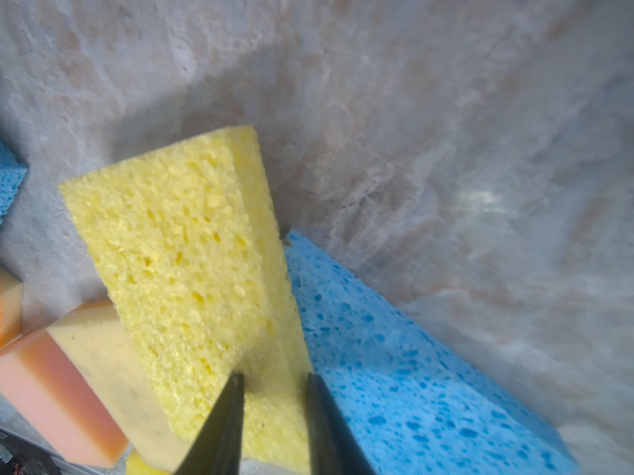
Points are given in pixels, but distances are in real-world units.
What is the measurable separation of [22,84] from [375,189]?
0.147 metres

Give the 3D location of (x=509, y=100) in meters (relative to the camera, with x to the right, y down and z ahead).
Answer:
(0.046, -0.031, 0.074)

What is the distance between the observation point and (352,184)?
88mm

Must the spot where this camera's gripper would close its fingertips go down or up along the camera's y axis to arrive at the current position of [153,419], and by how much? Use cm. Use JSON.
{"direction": "down", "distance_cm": 4.7}

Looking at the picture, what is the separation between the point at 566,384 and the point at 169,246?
137 millimetres

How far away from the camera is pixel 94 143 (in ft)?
0.322

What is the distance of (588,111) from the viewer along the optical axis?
0.239 feet

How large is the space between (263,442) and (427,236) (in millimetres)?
93

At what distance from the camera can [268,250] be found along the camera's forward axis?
73mm

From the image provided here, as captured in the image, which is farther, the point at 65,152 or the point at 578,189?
the point at 65,152

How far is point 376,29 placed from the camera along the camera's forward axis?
71 mm

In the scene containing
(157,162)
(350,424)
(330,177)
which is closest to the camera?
(157,162)

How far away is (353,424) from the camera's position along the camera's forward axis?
114 mm

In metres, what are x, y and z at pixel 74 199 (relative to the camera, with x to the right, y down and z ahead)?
(-0.081, -0.012, 0.078)

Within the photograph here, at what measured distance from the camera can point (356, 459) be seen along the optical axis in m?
0.065

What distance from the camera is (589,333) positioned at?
0.095 meters

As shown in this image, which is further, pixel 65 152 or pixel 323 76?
pixel 65 152

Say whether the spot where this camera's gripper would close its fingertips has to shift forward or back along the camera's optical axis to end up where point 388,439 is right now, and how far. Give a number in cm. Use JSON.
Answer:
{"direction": "forward", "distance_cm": 2.1}

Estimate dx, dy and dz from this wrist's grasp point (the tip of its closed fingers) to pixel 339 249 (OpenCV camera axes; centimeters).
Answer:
(2.4, -4.6, 0.6)

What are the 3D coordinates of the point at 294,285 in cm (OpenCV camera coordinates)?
(-0.8, 1.6, 9.1)

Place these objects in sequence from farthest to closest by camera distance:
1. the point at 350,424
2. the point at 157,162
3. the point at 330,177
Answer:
the point at 350,424 → the point at 330,177 → the point at 157,162

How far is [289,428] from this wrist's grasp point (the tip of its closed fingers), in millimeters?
15

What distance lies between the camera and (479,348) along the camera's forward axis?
0.105 metres

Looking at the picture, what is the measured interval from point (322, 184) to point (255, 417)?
0.270ft

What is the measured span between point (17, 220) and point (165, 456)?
16.2 centimetres

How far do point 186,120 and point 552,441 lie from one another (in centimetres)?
16.1

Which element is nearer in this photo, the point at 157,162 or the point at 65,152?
the point at 157,162
